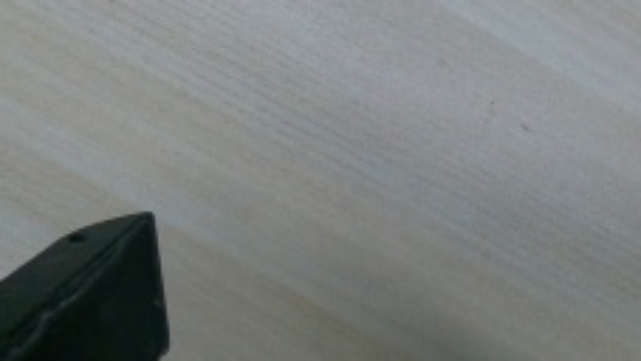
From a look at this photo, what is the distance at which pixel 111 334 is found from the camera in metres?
0.08

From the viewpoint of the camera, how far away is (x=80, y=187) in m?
0.15

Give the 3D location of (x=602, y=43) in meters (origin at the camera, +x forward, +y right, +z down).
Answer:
(0.155, 0.075, -0.037)

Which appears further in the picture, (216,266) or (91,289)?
(216,266)

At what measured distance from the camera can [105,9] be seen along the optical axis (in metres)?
0.16

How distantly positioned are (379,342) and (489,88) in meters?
0.07

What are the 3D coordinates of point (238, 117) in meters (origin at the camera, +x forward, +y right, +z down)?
(0.151, -0.019, -0.015)

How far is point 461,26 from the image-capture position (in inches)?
6.14

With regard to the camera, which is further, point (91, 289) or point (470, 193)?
point (470, 193)

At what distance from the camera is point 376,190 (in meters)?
0.15

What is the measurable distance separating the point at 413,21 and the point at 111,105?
0.08 metres

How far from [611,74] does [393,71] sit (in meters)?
0.06

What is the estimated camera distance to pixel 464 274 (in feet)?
0.47

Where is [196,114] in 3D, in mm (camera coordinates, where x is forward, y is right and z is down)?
(152, -29, -16)

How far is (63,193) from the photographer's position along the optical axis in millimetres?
148

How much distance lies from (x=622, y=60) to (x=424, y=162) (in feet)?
0.20

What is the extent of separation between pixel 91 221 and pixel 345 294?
5.9cm

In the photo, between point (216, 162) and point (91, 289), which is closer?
point (91, 289)

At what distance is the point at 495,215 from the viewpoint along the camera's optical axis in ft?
0.48

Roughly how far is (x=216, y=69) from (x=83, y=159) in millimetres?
37

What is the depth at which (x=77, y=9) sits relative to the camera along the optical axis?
6.21 inches
